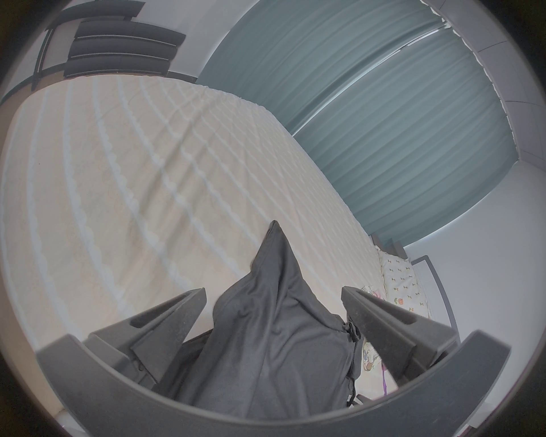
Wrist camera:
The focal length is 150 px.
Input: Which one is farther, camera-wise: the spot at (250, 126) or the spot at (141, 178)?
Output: The farther one is the spot at (250, 126).
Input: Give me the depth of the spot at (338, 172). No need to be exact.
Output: Roughly 1383 millimetres from the viewpoint.
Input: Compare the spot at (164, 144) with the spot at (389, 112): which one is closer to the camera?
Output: The spot at (164, 144), by the look of it.
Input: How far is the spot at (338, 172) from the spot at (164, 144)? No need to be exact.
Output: About 1478 millimetres apart.
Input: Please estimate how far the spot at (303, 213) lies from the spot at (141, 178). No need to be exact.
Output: Approximately 458 millimetres.
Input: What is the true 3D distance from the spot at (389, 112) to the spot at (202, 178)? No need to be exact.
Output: Roughly 1606 millimetres.
